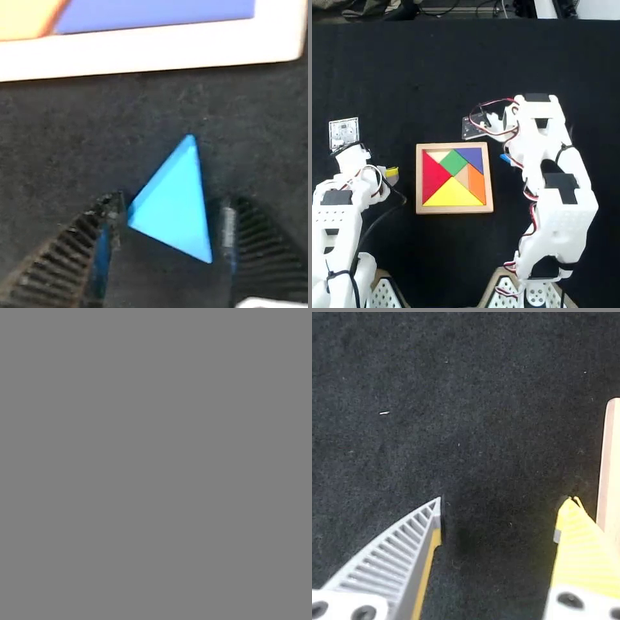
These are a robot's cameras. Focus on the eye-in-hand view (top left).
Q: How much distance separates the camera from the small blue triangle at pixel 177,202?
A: Close to 11.3 centimeters.
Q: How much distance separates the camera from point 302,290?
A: Close to 8.5 centimeters.
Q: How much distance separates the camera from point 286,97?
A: Close to 10.1 centimeters.
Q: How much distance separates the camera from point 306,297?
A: Close to 8.3 centimeters.
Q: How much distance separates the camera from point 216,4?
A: Close to 8.6 centimeters.
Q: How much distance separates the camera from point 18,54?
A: Close to 9.8 centimeters.
